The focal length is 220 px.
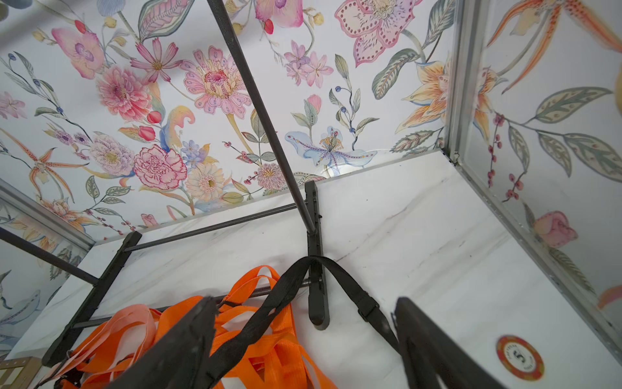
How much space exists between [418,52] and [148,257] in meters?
0.801

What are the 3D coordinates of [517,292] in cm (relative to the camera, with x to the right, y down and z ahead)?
(28.9, 13.4, 29.3)

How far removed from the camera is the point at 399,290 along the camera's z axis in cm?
34.3

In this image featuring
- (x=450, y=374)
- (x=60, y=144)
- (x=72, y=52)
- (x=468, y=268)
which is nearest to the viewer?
(x=450, y=374)

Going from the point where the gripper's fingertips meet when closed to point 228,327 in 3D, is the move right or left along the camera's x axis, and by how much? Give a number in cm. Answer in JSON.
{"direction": "left", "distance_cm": 13.6}

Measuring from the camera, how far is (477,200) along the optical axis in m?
0.402

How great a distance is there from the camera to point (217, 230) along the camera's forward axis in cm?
58.1

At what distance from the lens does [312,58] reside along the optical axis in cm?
44.6

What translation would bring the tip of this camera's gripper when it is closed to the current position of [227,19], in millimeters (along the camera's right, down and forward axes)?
(-79, -212, 131)

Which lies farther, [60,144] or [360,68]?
[60,144]

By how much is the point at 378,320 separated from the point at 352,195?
0.838ft

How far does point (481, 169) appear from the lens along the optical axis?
1.556ft

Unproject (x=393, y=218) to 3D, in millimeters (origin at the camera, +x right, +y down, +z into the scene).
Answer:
(179, 58, 435)

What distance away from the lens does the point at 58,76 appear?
45.6 cm

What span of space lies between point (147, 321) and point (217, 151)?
1.197 feet

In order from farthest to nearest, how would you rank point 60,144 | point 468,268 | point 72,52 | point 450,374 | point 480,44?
point 60,144 → point 72,52 → point 480,44 → point 468,268 → point 450,374

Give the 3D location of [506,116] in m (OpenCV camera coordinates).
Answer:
(0.350, -0.112, 0.374)

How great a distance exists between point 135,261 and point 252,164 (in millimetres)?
411

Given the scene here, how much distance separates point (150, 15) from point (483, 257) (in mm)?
687

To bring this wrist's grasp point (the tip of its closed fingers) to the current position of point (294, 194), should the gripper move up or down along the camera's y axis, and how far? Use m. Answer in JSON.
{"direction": "up", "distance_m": 0.038}

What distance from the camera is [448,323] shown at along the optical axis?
0.970ft

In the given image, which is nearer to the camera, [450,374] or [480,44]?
[450,374]

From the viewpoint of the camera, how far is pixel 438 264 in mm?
350

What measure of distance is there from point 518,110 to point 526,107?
15mm

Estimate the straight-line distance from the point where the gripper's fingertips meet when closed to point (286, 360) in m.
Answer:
0.268

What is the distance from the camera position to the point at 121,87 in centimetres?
47.0

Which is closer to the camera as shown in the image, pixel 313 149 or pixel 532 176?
pixel 532 176
